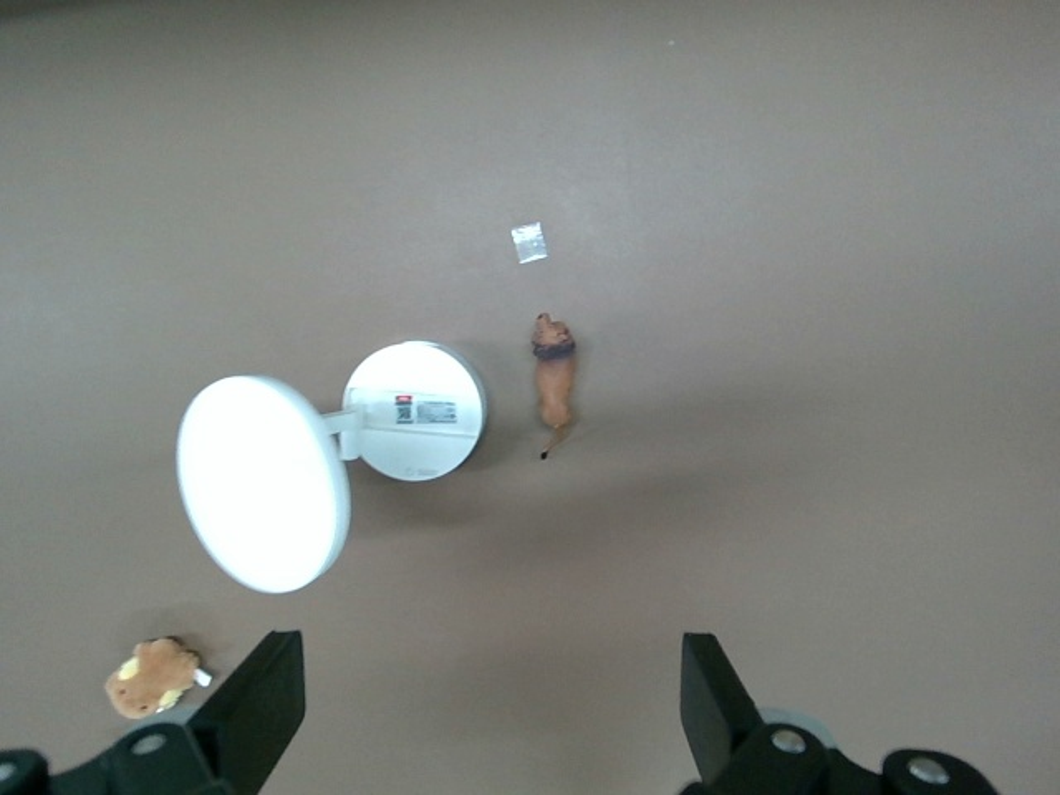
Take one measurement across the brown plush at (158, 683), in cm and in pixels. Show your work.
Physical size ≈ 6.1 cm
Edges: (131, 656), (177, 702)
Size in pixels = √((177 − 131)² + (702 − 656)²) = 65 px
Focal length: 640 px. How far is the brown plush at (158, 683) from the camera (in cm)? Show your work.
Depth = focal length × physical size ÷ size in pixels = 640 × 6.1 ÷ 65 = 60.1 cm
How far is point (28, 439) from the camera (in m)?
0.592
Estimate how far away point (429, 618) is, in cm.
60.1
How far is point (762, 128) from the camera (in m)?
0.516
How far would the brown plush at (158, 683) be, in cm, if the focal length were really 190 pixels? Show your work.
Depth = focal length × physical size ÷ size in pixels = 190 × 6.1 ÷ 65 = 17.8 cm
